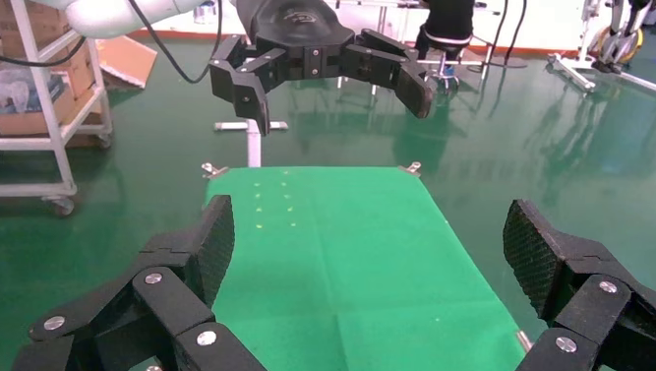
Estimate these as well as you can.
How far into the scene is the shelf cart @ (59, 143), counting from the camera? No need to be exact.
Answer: Roughly 192 cm.
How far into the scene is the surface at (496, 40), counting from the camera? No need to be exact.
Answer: Roughly 466 cm.
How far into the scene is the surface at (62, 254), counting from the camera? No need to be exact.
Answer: Roughly 185 cm.
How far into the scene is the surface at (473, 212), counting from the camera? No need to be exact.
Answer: Roughly 242 cm.
